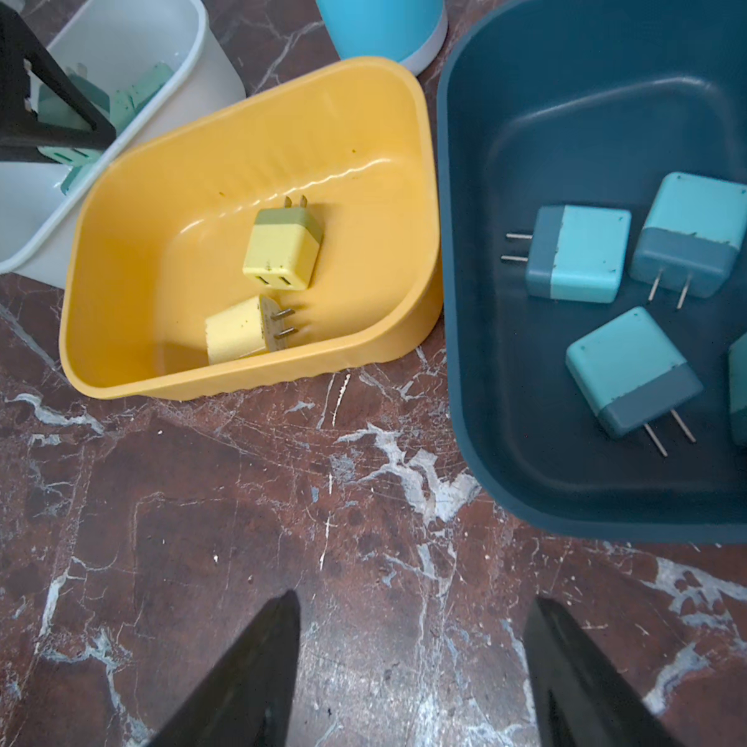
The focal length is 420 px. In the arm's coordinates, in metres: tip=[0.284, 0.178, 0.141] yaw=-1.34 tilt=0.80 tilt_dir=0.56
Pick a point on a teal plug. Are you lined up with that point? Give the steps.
Teal plug: pixel (632, 375)
Spot straight below the gripper: (494, 553)
Gap right in the picture ≈ 0.070 m
Gap up in the picture ≈ 0.076 m
Picture right, in the arm's axes = (cos(yaw), sin(yaw)) = (cos(-1.34), sin(-1.34)) = (0.229, -0.973)
Picture up, in the arm's axes = (-sin(yaw), cos(yaw)) = (0.973, 0.229)
Move = gap right × picture right + gap up × picture up = 0.070 × (0.229, -0.973) + 0.076 × (0.973, 0.229) = (0.090, -0.051) m
Target = tip + move = (0.284, 0.178) + (0.090, -0.051) = (0.374, 0.127) m
Length of the move = √(0.090² + (-0.051)²) = 0.103 m
Lined up (within 0.02 m)? 0.103 ≥ 0.02, so no
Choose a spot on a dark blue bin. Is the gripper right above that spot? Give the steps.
Dark blue bin: pixel (595, 94)
Spot straight below the gripper: (494, 553)
Gap right in the picture ≈ 0.074 m
Gap up in the picture ≈ 0.245 m
Picture right, in the arm's axes = (cos(yaw), sin(yaw)) = (cos(-1.34), sin(-1.34)) = (0.229, -0.973)
Picture up, in the arm's axes = (-sin(yaw), cos(yaw)) = (0.973, 0.229)
Move = gap right × picture right + gap up × picture up = 0.074 × (0.229, -0.973) + 0.245 × (0.973, 0.229) = (0.255, -0.016) m
Target = tip + move = (0.284, 0.178) + (0.255, -0.016) = (0.539, 0.162) m
Length of the move = √(0.255² + (-0.016)²) = 0.256 m
Lined up (within 0.02 m)? 0.256 ≥ 0.02, so no
